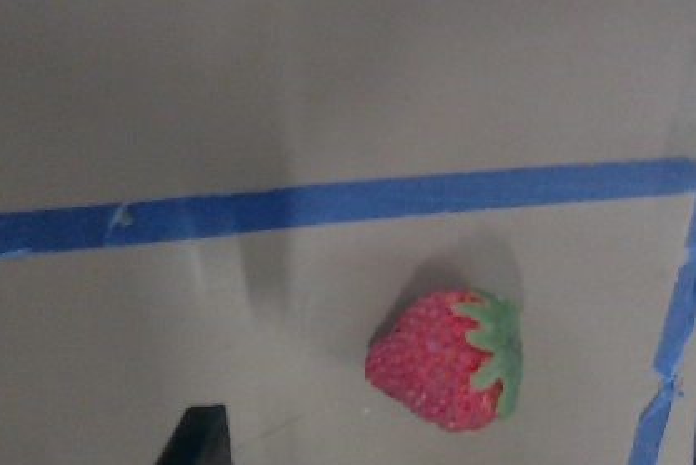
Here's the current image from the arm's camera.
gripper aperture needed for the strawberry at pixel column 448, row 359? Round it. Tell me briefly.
About 0.04 meters.
